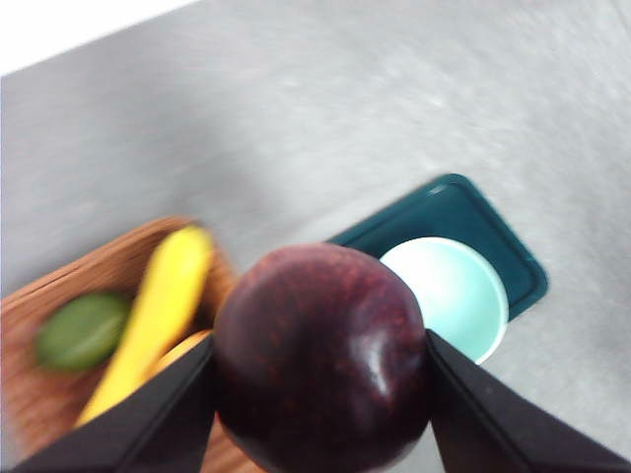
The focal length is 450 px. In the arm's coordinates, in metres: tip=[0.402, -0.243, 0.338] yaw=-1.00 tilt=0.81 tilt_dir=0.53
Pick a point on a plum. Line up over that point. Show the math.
Plum: pixel (321, 355)
Where the gripper would land: (326, 344)
Offset right in the image ≈ -0.002 m
Offset up in the image ≈ -0.009 m
Image right, in the arm's axes = (cos(yaw), sin(yaw)) = (cos(-1.00), sin(-1.00)) = (0.540, -0.841)
Image up, in the arm's axes = (-sin(yaw), cos(yaw)) = (0.841, 0.540)
Move = offset right × image right + offset up × image up = -0.002 × (0.540, -0.841) + (-0.009) × (0.841, 0.540) = (-0.009, -0.003) m
Target = tip + move = (0.402, -0.243) + (-0.009, -0.003) = (0.393, -0.246) m
Length of the move = √((-0.009)² + (-0.003)²) = 0.009 m
Lined up to begin with (within 0.02 m)? 0.009 < 0.02, so yes
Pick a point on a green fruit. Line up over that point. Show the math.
Green fruit: pixel (81, 329)
Where the gripper would land: (326, 344)
Offset right in the image ≈ -0.187 m
Offset up in the image ≈ 0.064 m
Image right, in the arm's axes = (cos(yaw), sin(yaw)) = (cos(-1.00), sin(-1.00)) = (0.540, -0.841)
Image up, in the arm's axes = (-sin(yaw), cos(yaw)) = (0.841, 0.540)
Move = offset right × image right + offset up × image up = -0.187 × (0.540, -0.841) + 0.064 × (0.841, 0.540) = (-0.047, 0.192) m
Target = tip + move = (0.402, -0.243) + (-0.047, 0.192) = (0.355, -0.051) m
Length of the move = √((-0.047)² + 0.192²) = 0.198 m
Lined up to begin with (within 0.02 m)? 0.198 ≥ 0.02, so no
